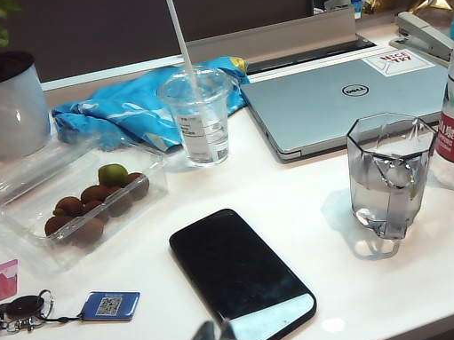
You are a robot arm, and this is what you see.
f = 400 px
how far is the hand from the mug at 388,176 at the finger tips 28.6 centimeters
